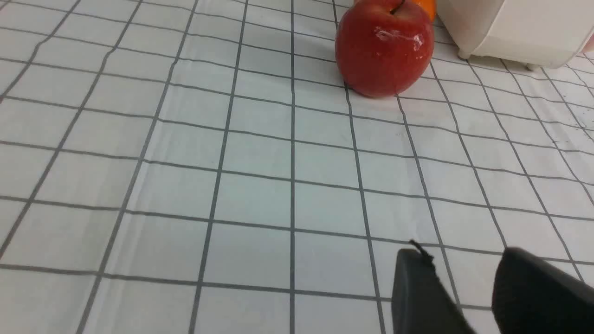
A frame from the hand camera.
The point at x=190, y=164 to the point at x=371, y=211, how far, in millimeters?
118 mm
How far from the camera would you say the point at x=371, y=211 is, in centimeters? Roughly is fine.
27 cm
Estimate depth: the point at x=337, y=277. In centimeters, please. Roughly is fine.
23 cm
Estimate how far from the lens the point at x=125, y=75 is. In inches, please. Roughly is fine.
12 in
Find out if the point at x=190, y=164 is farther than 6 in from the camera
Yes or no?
yes
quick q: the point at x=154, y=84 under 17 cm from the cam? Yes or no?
no
